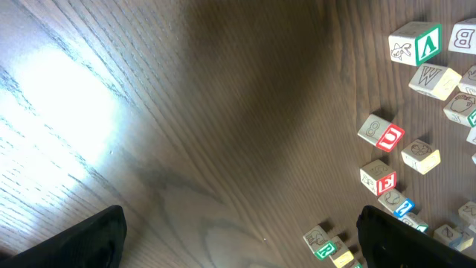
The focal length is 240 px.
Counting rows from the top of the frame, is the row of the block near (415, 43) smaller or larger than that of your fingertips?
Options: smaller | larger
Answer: smaller
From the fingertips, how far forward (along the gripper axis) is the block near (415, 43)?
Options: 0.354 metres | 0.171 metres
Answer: 0.171 metres
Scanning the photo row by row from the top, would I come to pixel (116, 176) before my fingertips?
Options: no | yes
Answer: yes
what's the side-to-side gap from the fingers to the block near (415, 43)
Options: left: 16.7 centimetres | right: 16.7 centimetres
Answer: right: 16.7 centimetres
